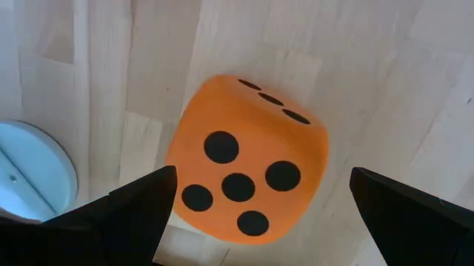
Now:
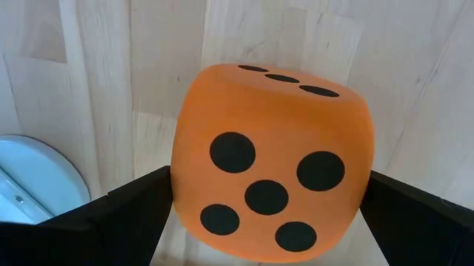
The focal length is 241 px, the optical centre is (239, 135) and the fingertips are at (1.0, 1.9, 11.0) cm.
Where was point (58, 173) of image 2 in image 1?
[51, 158]
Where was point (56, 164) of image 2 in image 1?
[50, 150]
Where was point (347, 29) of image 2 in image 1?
[309, 64]
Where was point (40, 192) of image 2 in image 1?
[32, 174]
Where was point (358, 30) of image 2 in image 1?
[318, 66]
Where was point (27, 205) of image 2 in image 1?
[18, 185]
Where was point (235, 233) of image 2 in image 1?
[206, 211]
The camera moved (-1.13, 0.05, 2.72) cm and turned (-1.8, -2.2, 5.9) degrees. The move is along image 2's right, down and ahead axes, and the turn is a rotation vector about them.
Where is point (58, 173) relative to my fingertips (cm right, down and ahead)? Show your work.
Match in image 1: (51, 158)
Lens distortion: small
Without the rotation = (51, 158) rotated by (1.8, 2.2, -5.9) degrees = (69, 168)
Disparity in x = 69 - 58 = 11 px
Pixels from centre = 69 - 239 = -170 px
Depth = (focal length * move right - pixels from centre * move ahead) / disparity = (241 * (-1.13) - (-170) * 2.72) / 11 = (-272.33 - (-462.4)) / 11 = 190.07 / 11 = 17.3 cm
Right of the camera ≈ -13.2 cm
Down from the camera ≈ 2.8 cm
Offset = (right, down, depth) - fingertips = (-13.2, 2.8, 17.3) - (1.0, 1.9, 11.0) = (-14.2, 0.9, 6.3) cm
Would the fingertips close on that exact spot? no
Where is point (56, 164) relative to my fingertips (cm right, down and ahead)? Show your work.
Match in image 1: (50, 150)
Lens distortion: small
Without the rotation = (50, 150) rotated by (1.8, 2.2, -5.9) degrees = (67, 160)
Disparity in x = 67 - 56 = 11 px
Pixels from centre = 67 - 239 = -172 px
Depth = (focal length * move right - pixels from centre * move ahead) / disparity = (241 * (-1.13) - (-172) * 2.72) / 11 = (-272.33 - (-467.84)) / 11 = 195.51 / 11 = 17.8 cm
Right of the camera ≈ -13.7 cm
Down from the camera ≈ 2.2 cm
Offset = (right, down, depth) - fingertips = (-13.7, 2.2, 17.8) - (1.0, 1.9, 11.0) = (-14.7, 0.3, 6.8) cm
Would the fingertips close on that exact spot? no
